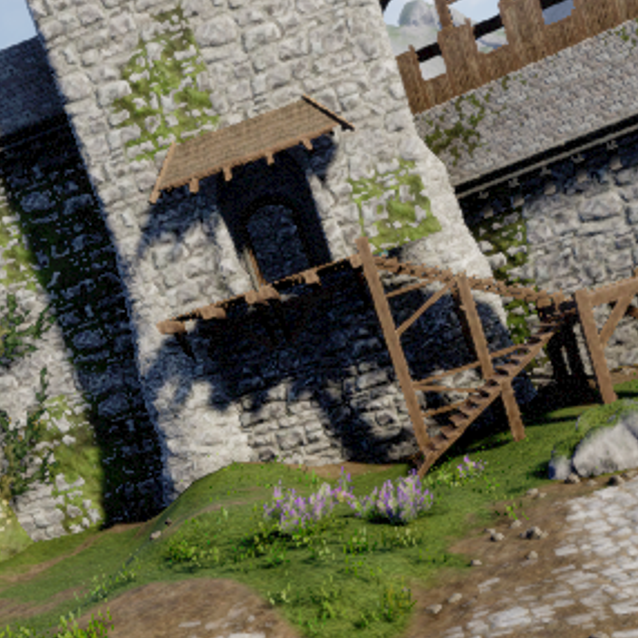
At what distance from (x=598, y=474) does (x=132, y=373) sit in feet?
56.3

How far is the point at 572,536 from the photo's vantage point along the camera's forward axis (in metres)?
11.1

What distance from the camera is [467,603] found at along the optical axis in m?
9.59

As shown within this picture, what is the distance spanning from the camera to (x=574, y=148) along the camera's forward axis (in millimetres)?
23612

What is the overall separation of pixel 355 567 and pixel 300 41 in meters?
16.9

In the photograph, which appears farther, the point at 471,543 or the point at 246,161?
the point at 246,161

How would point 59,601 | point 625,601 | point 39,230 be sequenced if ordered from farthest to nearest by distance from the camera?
point 39,230 → point 59,601 → point 625,601

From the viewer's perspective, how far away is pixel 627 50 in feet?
75.4

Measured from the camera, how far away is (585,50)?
76.6 feet

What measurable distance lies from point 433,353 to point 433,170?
558cm

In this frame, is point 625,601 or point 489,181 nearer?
point 625,601

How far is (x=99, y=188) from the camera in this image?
23.2 m

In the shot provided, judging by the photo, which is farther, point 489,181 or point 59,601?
point 489,181

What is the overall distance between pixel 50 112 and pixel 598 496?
2180 cm

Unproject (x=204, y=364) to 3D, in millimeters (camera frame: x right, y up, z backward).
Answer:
(-3631, -1577, -22766)

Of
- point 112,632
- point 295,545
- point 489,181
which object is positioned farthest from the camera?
point 489,181

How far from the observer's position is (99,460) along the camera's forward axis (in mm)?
25882

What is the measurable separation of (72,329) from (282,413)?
8.82 meters

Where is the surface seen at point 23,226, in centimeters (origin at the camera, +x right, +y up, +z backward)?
(-1039, 301, -2638)

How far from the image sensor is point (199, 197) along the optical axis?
75.4 ft

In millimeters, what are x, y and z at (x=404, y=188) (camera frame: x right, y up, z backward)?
(2583, 3686, -22600)

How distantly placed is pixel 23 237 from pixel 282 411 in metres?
11.5

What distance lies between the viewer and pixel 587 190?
938 inches
